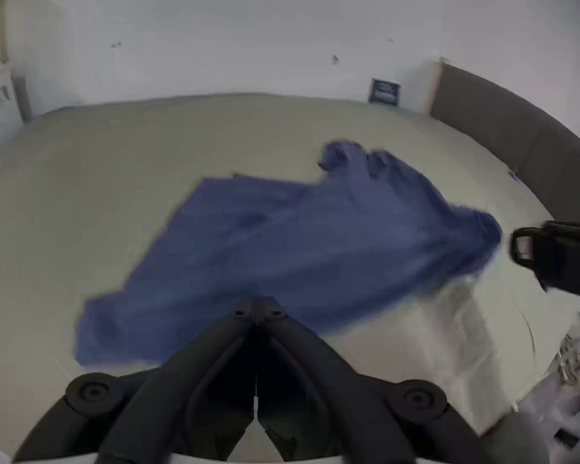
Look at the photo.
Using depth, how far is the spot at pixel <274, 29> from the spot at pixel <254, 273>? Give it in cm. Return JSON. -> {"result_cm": 96.8}
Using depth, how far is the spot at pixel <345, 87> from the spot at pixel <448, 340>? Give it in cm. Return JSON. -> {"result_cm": 108.0}
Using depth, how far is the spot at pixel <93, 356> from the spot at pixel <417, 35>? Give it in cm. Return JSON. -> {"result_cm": 152.2}
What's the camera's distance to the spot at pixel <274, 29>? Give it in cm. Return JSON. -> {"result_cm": 70.9}
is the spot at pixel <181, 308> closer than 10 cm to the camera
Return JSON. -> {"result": false}
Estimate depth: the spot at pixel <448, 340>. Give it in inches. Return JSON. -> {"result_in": 9.7}
